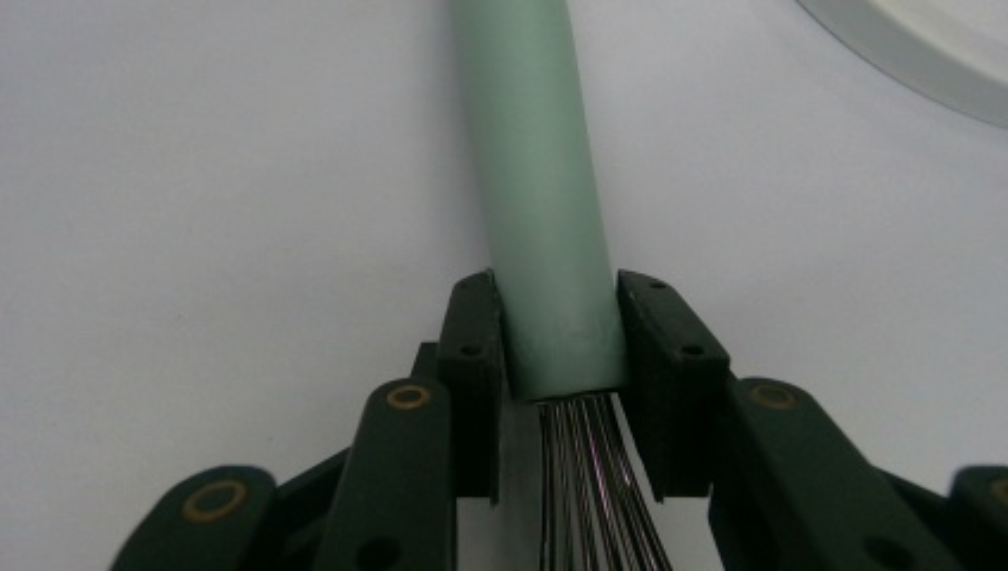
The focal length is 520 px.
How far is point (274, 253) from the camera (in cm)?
11.1
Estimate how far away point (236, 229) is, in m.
0.111
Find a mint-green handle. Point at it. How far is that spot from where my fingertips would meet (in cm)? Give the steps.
Where the fingertips would meet: at (548, 320), depth ~ 11.4 cm
Mint-green handle: at (512, 32), depth ~ 8.5 cm
Forward = object depth - fingertip depth = 8.5 - 11.4 = -2.9 cm
Right of the fingertips ~ -0.8 cm
Down from the fingertips ~ -5.0 cm
Distance = sqrt(forward**2 + right**2 + down**2) = sqrt((-2.9)**2 + (-0.8)**2 + (-5.0)**2) = 5.8 cm
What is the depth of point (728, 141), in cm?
12.4
